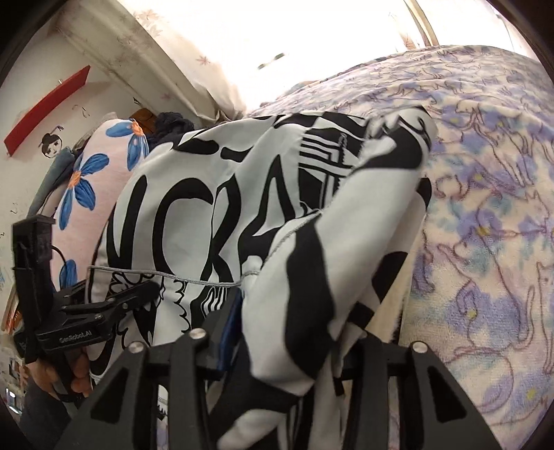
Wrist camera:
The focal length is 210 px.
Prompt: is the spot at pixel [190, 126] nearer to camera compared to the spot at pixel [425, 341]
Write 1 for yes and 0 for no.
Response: 0

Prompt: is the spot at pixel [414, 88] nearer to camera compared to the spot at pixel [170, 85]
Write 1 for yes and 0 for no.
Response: 1

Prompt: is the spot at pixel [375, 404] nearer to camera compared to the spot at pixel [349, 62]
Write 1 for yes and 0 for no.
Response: 1

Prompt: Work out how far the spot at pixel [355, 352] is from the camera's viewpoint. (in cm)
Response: 7 centimeters

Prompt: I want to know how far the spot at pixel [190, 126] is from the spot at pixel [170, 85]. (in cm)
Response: 31 centimeters

